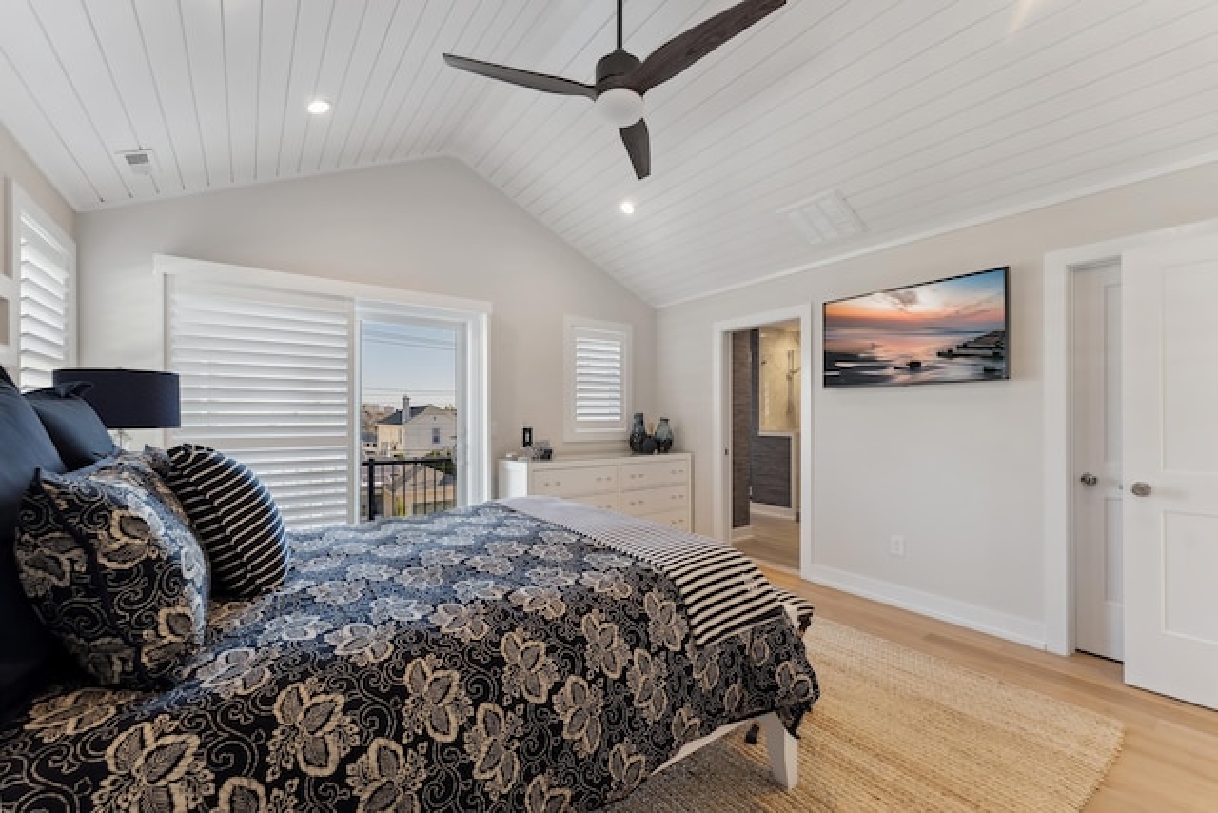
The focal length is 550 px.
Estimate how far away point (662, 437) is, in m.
5.223
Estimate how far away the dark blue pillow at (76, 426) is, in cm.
154.4
